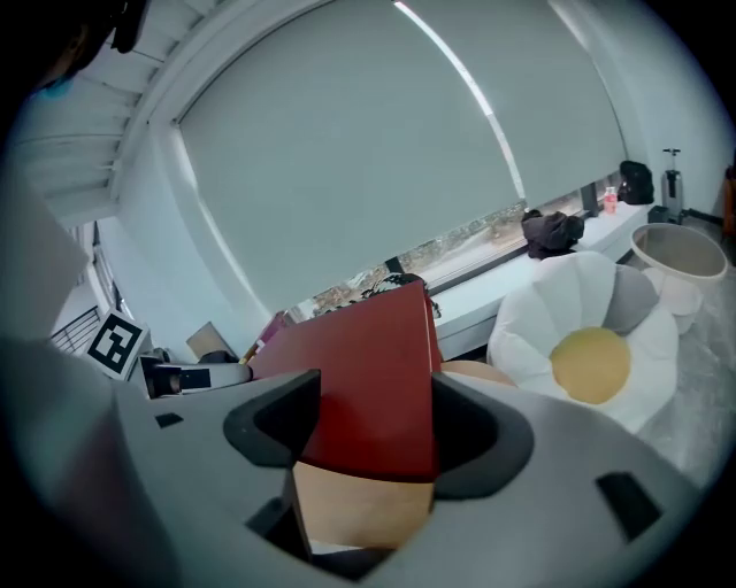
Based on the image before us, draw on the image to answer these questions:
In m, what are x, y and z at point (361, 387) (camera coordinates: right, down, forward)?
(-0.007, 0.060, 0.097)

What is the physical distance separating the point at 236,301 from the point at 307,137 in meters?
1.026

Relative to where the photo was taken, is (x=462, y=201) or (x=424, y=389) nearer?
(x=424, y=389)

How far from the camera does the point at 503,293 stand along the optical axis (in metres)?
0.767

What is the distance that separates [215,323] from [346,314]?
1367 mm

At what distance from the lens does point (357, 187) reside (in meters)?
0.786

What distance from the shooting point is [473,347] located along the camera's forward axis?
902 mm

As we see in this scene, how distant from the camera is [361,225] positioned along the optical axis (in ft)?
2.826

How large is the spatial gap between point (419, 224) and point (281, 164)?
802 mm

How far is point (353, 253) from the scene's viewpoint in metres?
0.923

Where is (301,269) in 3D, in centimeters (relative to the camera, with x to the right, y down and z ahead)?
(-42.2, -11.7, 97.6)

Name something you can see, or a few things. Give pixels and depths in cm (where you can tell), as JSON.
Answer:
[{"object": "table", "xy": [357, 510]}, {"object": "book", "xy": [369, 378], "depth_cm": 9.9}]

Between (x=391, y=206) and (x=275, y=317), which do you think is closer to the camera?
(x=275, y=317)

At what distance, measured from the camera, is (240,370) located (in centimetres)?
14.3

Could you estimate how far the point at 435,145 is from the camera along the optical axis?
674 mm

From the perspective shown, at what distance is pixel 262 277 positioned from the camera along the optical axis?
39.87 inches

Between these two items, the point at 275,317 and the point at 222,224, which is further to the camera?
the point at 222,224

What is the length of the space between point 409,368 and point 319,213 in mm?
924
